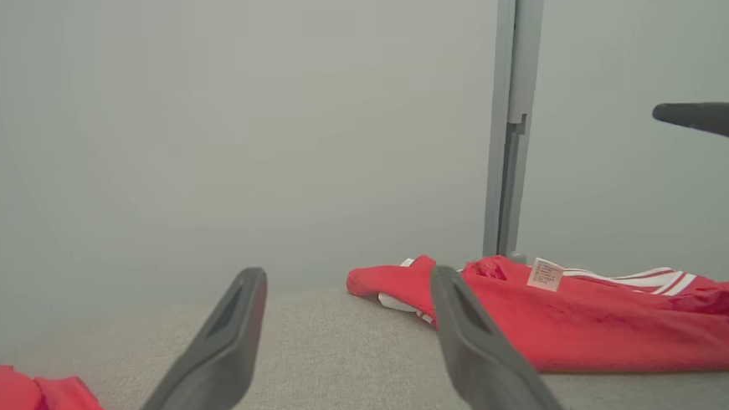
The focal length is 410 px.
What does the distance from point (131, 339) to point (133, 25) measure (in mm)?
436

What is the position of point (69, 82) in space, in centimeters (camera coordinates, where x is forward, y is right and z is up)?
(58.2, -41.8, 17.5)

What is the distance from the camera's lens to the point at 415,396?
0.898 feet

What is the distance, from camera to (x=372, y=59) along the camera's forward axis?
0.642m

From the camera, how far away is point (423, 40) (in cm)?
64.5

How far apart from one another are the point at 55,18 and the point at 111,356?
1.574ft

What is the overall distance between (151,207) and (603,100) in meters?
0.770

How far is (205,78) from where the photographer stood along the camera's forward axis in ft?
2.006

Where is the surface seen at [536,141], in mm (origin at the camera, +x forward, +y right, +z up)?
(726, 295, 108)

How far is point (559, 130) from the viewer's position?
724 millimetres

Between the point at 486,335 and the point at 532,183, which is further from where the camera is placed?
the point at 532,183

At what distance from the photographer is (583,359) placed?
28.5 centimetres

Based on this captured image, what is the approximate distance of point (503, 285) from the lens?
1.170ft

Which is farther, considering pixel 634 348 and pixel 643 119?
pixel 643 119

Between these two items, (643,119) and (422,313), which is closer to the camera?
(422,313)

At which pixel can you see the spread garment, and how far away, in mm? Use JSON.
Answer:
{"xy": [616, 323], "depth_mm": 311}

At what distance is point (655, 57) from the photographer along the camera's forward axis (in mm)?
701

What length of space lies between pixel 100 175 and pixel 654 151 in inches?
37.09
